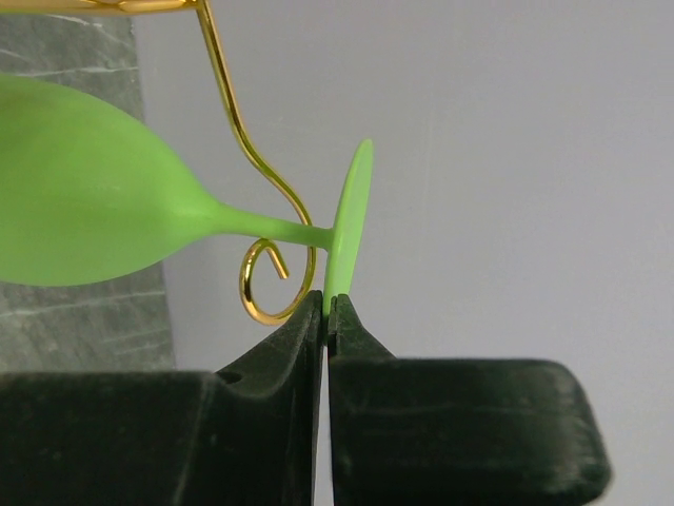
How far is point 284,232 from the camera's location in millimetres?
150

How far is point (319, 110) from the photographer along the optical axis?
1.165 ft

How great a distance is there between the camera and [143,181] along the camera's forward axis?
0.470 feet

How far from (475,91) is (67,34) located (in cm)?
33.6

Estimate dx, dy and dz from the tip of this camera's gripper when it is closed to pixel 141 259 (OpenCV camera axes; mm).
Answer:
(-73, -13, 4)

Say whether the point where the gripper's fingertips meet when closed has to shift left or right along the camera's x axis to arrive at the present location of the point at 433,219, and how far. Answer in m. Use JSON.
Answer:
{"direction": "right", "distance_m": 0.076}

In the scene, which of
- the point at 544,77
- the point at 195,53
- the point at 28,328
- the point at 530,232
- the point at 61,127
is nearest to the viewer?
the point at 61,127

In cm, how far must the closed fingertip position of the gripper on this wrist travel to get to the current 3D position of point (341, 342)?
5.5

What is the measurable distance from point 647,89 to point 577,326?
173 millimetres

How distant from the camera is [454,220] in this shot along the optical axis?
0.337 m

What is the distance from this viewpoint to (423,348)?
0.378m

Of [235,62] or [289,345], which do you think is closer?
[289,345]

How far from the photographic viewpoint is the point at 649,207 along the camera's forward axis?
0.925ft

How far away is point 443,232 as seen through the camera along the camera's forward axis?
343 millimetres

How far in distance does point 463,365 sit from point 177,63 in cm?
44.1

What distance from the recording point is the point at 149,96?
0.417 meters

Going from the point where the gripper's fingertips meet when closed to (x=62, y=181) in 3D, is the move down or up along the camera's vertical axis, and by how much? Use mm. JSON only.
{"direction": "up", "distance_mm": 39}

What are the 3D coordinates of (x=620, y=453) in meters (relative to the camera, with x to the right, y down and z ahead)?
(0.225, 0.166, 0.334)

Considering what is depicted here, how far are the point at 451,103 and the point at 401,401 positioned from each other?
31.6 centimetres

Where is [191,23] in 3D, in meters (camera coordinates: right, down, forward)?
(-0.142, -0.208, 0.377)

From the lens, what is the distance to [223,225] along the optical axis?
151mm

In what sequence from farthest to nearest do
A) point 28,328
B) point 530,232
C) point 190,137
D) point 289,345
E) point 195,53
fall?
point 190,137 > point 195,53 > point 28,328 > point 530,232 > point 289,345

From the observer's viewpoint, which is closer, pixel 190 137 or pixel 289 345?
pixel 289 345

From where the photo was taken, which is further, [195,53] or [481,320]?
[195,53]

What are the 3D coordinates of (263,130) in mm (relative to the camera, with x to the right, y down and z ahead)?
(-75, -110, 381)

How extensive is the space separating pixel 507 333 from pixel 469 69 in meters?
0.211

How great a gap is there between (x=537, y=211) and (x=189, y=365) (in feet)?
1.400
